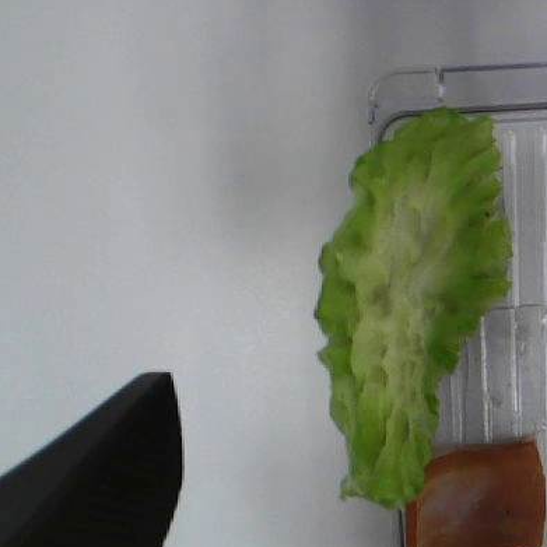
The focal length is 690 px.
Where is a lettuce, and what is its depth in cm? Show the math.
Pixel: (414, 260)
Endpoints: (347, 447), (472, 119)
Size in the image = √((472 - 347)² + (447 - 119)²) = 351 px
Physical size ≈ 9.3 cm
Distance = focal length × physical size / size in the image = 690 × 9.3 / 351 = 18.3 cm
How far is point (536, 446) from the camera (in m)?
0.26
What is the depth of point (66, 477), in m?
0.08
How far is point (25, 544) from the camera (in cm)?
7.1
